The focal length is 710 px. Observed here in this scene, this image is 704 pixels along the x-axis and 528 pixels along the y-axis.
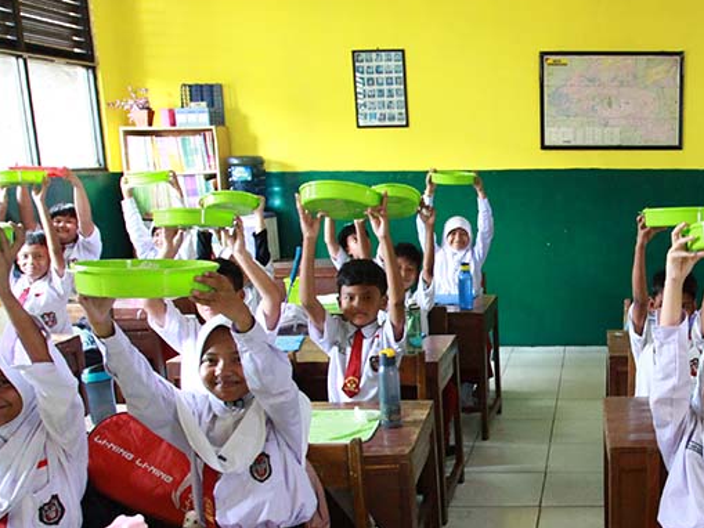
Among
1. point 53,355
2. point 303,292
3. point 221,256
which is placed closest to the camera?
point 53,355

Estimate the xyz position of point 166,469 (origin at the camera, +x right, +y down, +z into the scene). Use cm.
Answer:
(-46, 51, 181)

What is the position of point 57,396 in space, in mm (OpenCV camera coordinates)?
(-674, 307, 1703)

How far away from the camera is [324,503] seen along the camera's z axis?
186 cm

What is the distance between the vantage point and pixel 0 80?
16.1 feet

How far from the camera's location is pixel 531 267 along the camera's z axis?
213 inches

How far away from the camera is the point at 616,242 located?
5.22 m

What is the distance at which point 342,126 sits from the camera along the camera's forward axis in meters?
5.61

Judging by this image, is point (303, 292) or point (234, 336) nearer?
point (234, 336)

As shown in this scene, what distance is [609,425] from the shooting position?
206 cm

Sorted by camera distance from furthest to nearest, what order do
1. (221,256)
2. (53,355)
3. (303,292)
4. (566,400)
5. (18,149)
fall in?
(18,149) → (566,400) → (221,256) → (303,292) → (53,355)

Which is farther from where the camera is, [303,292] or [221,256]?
[221,256]

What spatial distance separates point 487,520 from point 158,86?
4.42 m

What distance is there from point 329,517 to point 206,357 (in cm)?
56

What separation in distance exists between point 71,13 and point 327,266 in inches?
108

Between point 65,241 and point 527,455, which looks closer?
point 527,455

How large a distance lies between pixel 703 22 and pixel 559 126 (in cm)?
122

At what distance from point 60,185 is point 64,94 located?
30.6 inches

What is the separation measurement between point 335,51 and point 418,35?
2.15 ft

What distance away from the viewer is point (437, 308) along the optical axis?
146 inches

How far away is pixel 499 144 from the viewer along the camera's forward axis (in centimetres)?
533

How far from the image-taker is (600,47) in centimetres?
502

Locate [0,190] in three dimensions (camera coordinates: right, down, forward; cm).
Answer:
(-176, -37, 379)
